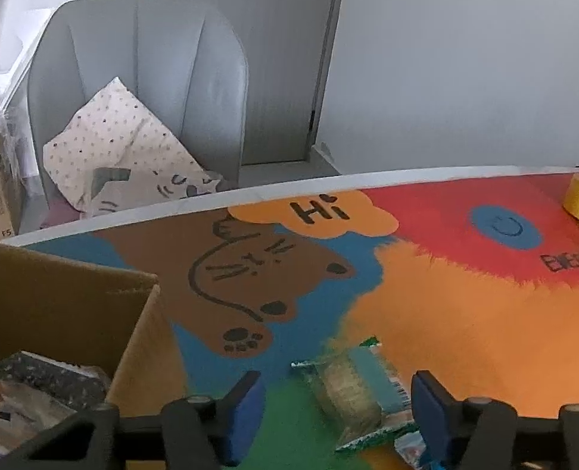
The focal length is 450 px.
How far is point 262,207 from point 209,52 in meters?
0.60

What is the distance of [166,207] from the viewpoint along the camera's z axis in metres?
0.43

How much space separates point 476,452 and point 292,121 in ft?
6.86

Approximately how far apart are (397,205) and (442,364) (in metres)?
0.22

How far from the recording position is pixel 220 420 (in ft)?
0.33

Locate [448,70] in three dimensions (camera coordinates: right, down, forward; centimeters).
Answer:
(48.5, -52.9, 127.0)

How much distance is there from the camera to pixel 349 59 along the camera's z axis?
177.4 centimetres

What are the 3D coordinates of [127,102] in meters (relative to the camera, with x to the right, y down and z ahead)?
(-0.336, -0.275, 0.846)

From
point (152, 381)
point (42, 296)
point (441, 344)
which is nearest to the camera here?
point (152, 381)

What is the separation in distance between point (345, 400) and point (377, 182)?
0.33 m

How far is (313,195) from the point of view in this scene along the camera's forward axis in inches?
18.68

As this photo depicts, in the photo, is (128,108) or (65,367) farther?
(128,108)

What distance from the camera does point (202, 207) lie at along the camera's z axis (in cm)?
43.2

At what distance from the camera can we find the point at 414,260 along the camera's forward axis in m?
0.40

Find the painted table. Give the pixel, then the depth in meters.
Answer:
(492, 306), 0.353 meters

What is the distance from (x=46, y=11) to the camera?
1.26 meters

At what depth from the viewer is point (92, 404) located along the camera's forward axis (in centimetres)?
16.4

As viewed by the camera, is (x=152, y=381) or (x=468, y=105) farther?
(x=468, y=105)
